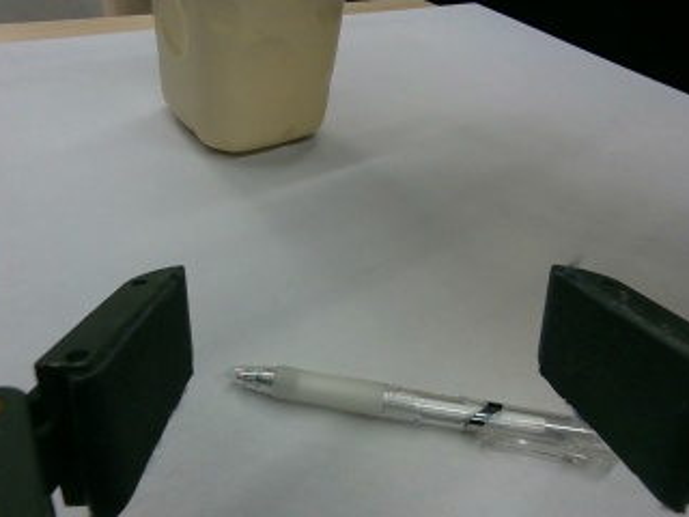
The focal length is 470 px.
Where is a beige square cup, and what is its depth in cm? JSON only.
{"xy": [244, 48], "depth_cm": 22.2}
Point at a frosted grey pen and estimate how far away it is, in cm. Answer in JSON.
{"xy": [522, 429], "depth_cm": 16.3}
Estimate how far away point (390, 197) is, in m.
0.267
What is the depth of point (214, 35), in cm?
21.7
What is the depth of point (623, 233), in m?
0.276
